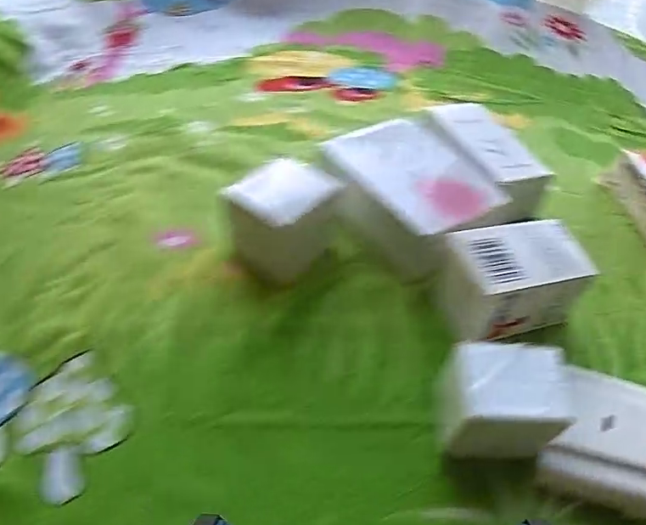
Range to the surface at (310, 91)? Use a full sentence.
The camera sees the surface at (310, 91) at a depth of 0.397 m.
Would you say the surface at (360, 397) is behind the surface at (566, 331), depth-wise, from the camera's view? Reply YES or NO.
NO
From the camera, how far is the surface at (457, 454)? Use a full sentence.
The camera sees the surface at (457, 454) at a depth of 0.202 m.
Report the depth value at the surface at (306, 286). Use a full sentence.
In this image, the depth of the surface at (306, 286) is roughly 0.261 m.
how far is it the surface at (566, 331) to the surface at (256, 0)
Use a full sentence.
The vector from the surface at (566, 331) to the surface at (256, 0) has a length of 0.430 m.
